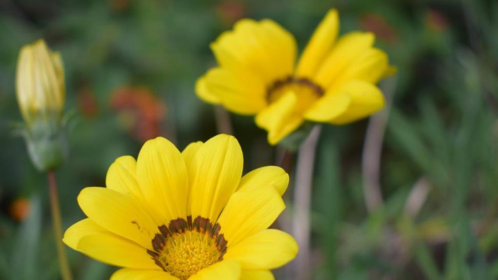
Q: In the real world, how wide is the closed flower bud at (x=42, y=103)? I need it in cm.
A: 1.6 cm
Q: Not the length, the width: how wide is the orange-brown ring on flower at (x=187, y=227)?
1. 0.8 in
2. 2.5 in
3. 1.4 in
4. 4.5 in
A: 1
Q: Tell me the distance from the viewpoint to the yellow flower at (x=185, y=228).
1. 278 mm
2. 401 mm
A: 1
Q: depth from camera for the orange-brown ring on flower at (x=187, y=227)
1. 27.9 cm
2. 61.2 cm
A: 1
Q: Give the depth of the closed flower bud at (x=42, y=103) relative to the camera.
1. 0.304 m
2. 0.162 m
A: 1
